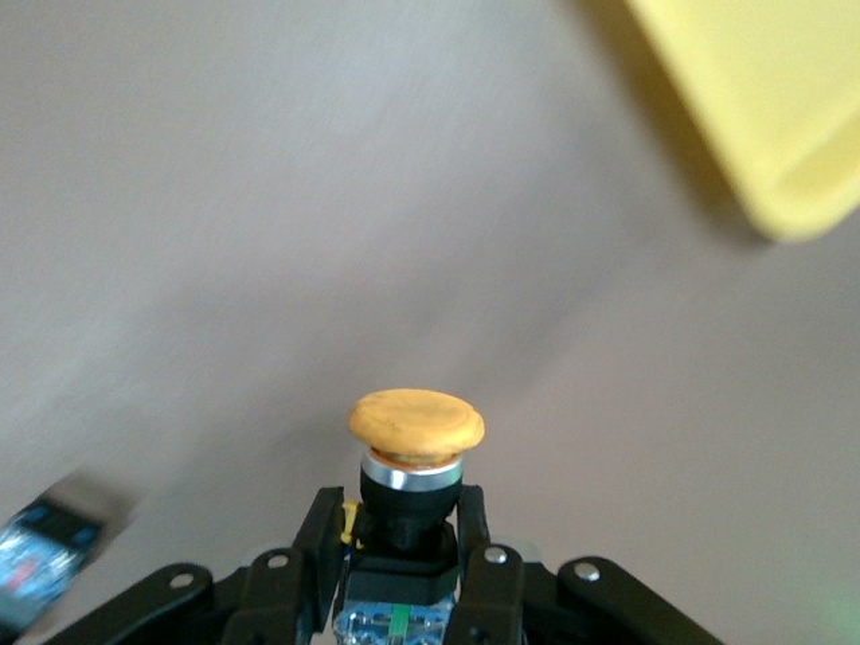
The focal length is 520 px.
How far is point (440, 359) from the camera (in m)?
0.265
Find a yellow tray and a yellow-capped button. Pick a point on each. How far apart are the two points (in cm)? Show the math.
Yellow tray: pixel (766, 70), depth ≈ 26.2 cm
Yellow-capped button: pixel (419, 429), depth ≈ 13.7 cm
Gap in the image plane ≈ 23.4 cm
Depth gap = 26.2 − 13.7 = 12.5 cm
Straight-line distance = √(gap in the image plane² + depth gap²) = √(23.4² + 12.5²) = 26.5 cm
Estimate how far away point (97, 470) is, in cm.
24.7
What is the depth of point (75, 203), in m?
0.220
